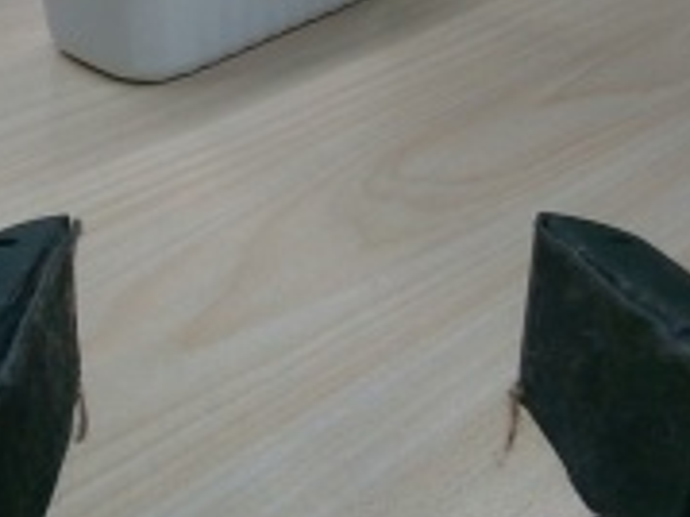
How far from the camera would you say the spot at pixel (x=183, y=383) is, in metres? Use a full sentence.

The spot at pixel (x=183, y=383) appears at a camera distance of 0.173 metres.

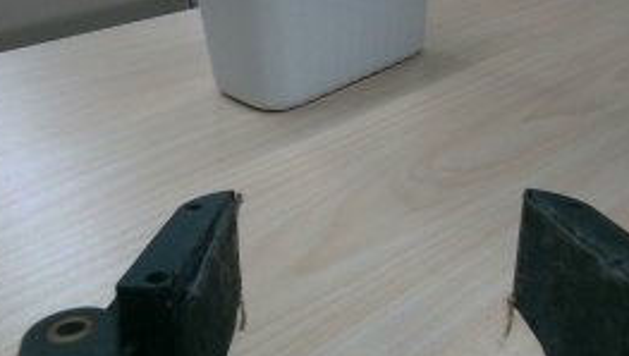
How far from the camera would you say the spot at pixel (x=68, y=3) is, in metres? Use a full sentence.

The spot at pixel (x=68, y=3) appears at a camera distance of 1.460 metres.

